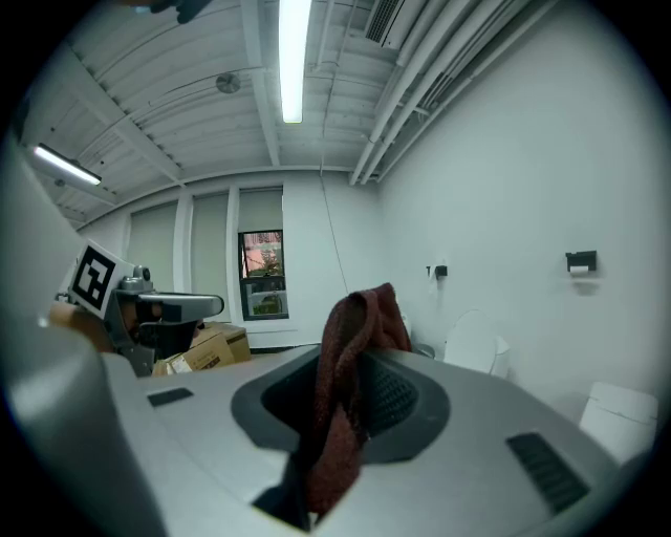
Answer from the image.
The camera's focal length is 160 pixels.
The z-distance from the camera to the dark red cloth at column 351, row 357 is 0.088 meters.
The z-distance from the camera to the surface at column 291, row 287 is 2.224 meters.
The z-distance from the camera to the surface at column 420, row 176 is 1.508 meters.
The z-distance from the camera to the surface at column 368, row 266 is 2.434 meters.
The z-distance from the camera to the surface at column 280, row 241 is 2.445 meters.
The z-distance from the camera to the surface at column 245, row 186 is 2.212 meters.
